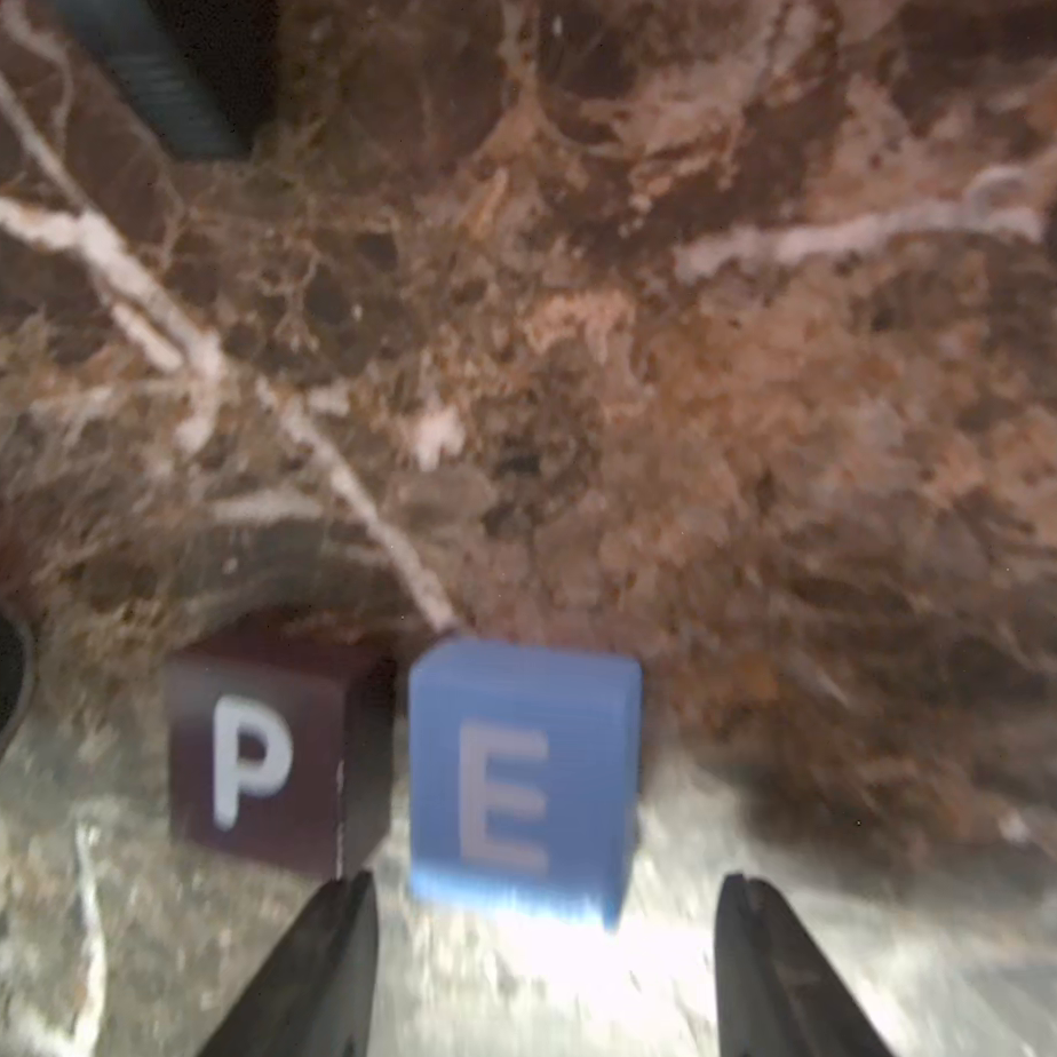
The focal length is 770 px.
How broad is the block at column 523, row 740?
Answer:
roughly 3.1 cm
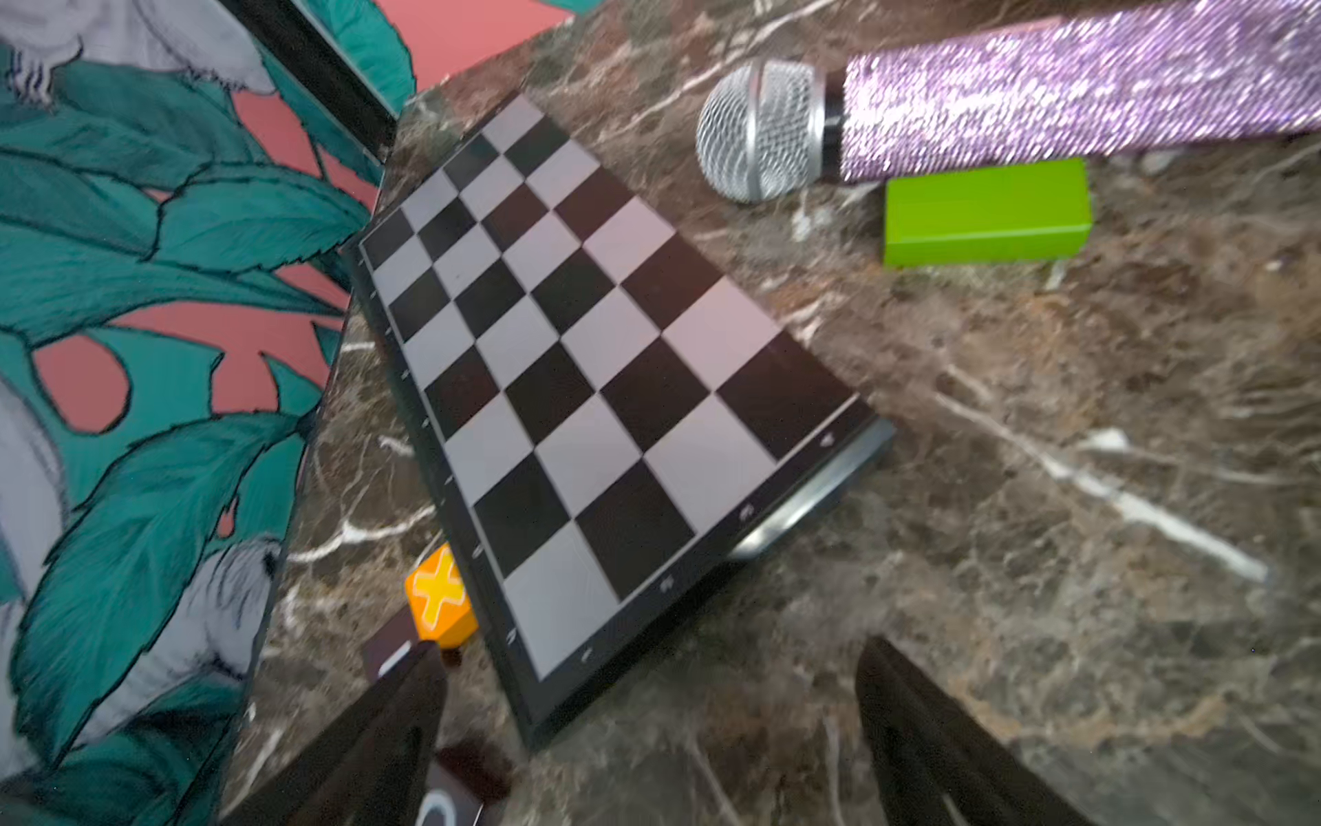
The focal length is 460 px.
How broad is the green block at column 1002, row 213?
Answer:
roughly 3.1 cm
